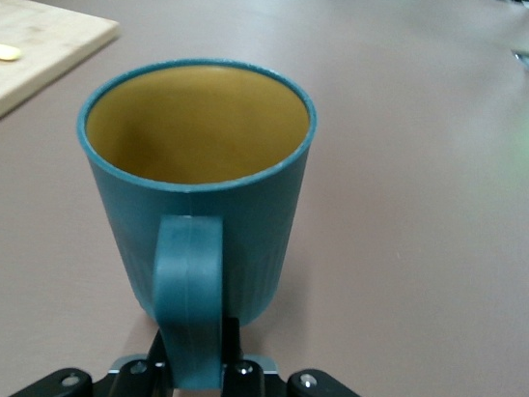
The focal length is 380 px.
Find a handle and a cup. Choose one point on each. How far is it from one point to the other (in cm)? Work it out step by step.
Handle: pixel (188, 249), depth ≈ 9.9 cm
Cup: pixel (195, 145), depth ≈ 16.8 cm
Difference across the image ≈ 3.7 cm
Depth difference = 16.8 - 9.9 = 6.9 cm
Distance = sqrt(difference across the image^2 + depth difference^2) = sqrt(3.7^2 + 6.9^2) = 7.8 cm
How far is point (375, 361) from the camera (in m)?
0.204
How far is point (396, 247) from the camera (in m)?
0.273
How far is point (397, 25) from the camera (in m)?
0.754
